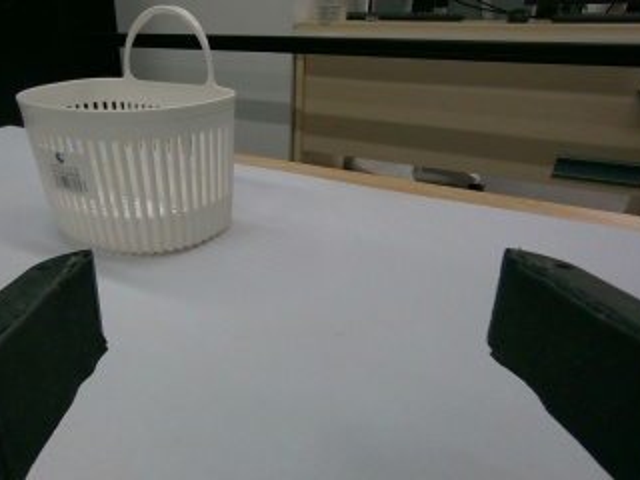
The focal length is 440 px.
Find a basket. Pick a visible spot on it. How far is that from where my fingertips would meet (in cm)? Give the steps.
Where the fingertips would meet: at (291, 265), depth ≈ 11.2 cm
Basket: at (131, 171), depth ≈ 26.9 cm
Ahead = object depth - fingertip depth = 26.9 - 11.2 = 15.7 cm
Right of the fingertips ≈ -8.7 cm
Down from the fingertips ≈ -4.9 cm
Total distance = √(ahead² + right² + down²) = √(15.7² + (-8.7)² + (-4.9)²) = 18.6 cm
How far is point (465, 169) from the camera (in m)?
1.350
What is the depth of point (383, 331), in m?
0.227
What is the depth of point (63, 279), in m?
0.078
